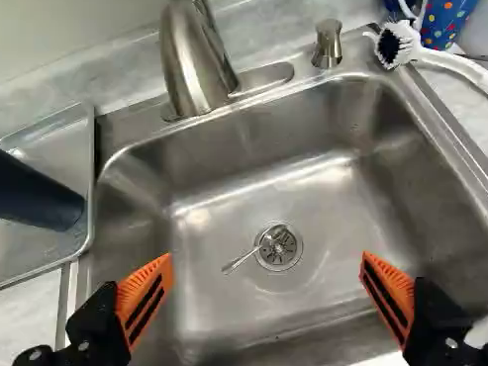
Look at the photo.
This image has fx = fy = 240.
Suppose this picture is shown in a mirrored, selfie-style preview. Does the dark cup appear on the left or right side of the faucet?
right
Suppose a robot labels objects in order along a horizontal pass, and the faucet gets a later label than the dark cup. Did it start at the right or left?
left
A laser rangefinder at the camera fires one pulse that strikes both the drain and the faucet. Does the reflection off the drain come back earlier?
no
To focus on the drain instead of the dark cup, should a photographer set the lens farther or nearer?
farther
